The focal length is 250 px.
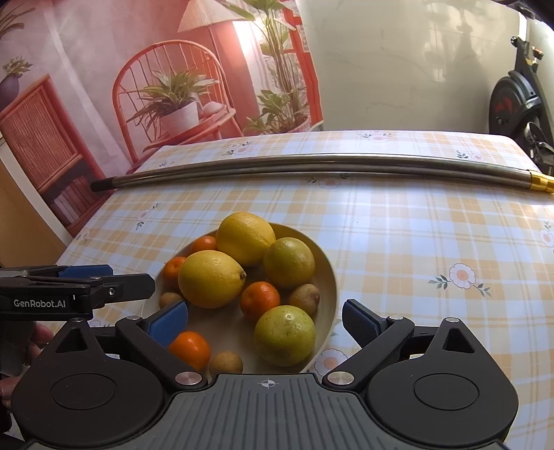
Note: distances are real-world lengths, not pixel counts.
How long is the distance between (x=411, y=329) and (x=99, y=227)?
0.546m

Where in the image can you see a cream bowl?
(331, 277)

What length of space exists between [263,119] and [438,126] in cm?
98.5

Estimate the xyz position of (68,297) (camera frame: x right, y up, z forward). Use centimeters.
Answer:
(-11.6, -3.3, 11.9)

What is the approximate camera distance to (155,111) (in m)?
0.703

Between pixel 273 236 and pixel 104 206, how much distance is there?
47.5cm

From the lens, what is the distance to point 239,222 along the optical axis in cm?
25.3

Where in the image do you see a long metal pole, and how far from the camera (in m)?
[312, 164], 0.362 m

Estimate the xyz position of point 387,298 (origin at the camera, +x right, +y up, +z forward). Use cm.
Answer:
(11.2, -5.1, 21.2)

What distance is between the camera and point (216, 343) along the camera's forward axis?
0.731ft

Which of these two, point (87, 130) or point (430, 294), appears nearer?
point (430, 294)

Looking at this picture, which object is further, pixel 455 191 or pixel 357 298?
pixel 455 191

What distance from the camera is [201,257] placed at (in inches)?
9.05

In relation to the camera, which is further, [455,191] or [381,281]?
[455,191]

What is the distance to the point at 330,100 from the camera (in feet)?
3.971

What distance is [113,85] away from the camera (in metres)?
0.569

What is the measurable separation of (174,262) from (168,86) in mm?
707

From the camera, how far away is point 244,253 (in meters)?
0.246

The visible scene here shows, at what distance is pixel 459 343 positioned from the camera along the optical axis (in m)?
0.066
